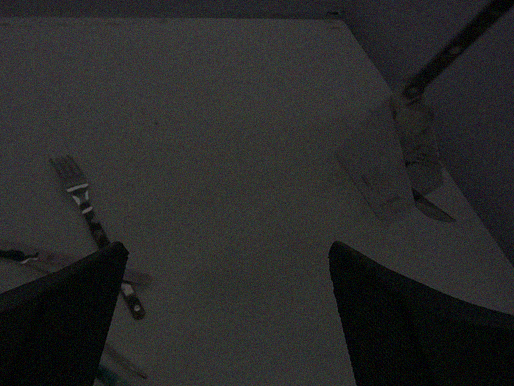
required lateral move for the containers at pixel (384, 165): right
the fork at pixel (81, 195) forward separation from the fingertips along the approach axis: 18.4 centimetres
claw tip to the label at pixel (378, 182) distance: 44.0 centimetres
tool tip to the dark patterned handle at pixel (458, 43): 28.5 centimetres
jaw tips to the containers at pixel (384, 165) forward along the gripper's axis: 30.3 centimetres
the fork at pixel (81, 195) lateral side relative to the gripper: left
